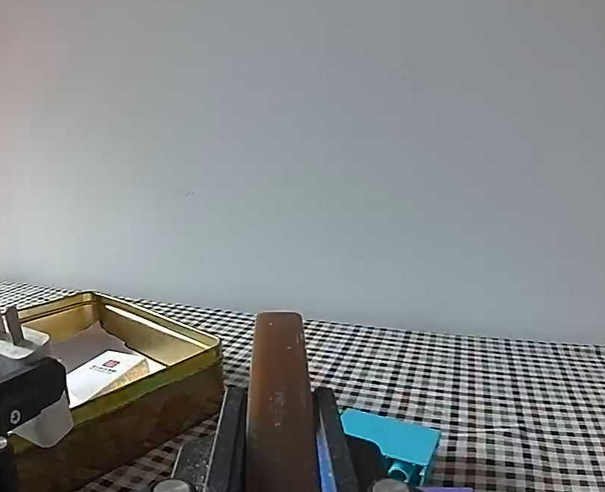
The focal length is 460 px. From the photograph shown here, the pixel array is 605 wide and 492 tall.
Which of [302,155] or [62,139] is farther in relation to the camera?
[62,139]

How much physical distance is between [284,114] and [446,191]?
178 mm

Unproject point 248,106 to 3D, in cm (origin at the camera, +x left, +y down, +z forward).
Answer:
(5.5, -14.7, 46.3)

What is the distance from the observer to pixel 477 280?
1.417 ft

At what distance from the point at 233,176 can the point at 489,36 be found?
30.1 centimetres

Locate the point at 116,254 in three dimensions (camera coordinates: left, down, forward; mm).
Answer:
(235, 8, 547)

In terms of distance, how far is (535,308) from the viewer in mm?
421

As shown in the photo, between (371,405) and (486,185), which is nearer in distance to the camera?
(371,405)

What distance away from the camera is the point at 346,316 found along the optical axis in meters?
0.48

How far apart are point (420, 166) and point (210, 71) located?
24.3cm

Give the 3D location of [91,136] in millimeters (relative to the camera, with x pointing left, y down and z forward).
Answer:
(264, -143, 524)

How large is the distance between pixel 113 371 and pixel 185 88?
324 mm

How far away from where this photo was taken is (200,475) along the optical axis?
8.1 cm

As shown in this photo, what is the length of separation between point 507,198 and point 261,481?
396 millimetres

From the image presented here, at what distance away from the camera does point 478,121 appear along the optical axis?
402 mm

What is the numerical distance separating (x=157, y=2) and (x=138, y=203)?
0.25m

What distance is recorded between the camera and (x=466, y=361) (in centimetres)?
38.2

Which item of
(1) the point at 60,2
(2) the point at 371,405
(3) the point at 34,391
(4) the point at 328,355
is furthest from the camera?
(1) the point at 60,2

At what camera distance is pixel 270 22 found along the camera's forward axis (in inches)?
17.14

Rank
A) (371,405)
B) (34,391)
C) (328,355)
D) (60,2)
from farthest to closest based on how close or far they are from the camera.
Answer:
(60,2) → (328,355) → (371,405) → (34,391)

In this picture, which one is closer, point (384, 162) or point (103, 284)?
point (384, 162)

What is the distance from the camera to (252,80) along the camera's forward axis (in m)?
0.46

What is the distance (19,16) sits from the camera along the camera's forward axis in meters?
0.52
